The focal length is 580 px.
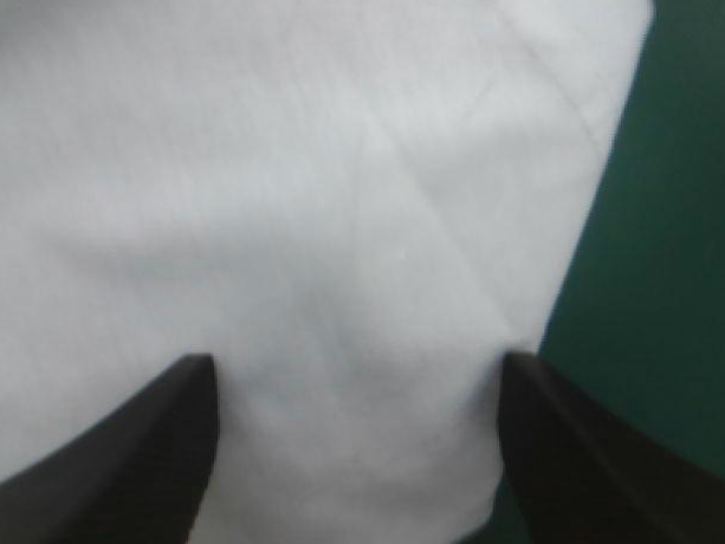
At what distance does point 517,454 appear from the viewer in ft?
0.36

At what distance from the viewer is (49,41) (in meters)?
0.10

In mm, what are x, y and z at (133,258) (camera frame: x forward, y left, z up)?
(115, 45, 3)

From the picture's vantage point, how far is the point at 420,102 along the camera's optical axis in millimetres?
114

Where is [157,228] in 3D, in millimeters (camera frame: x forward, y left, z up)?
(114, 40, 8)

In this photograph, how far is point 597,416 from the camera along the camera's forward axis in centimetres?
9.1

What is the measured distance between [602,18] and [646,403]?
0.263 feet

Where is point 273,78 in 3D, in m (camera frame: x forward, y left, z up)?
(0.110, 0.017, 0.037)

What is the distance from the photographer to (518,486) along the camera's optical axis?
0.11 meters

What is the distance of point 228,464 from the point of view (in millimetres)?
129

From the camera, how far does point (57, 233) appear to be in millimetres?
114

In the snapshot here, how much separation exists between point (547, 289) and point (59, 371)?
0.10 m

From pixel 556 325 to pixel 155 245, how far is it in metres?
0.09

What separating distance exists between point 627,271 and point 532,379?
0.04 meters

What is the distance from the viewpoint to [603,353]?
5.02 inches

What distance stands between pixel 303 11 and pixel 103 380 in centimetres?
8.4

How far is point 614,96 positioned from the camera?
0.383 feet

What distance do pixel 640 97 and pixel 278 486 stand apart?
0.363ft
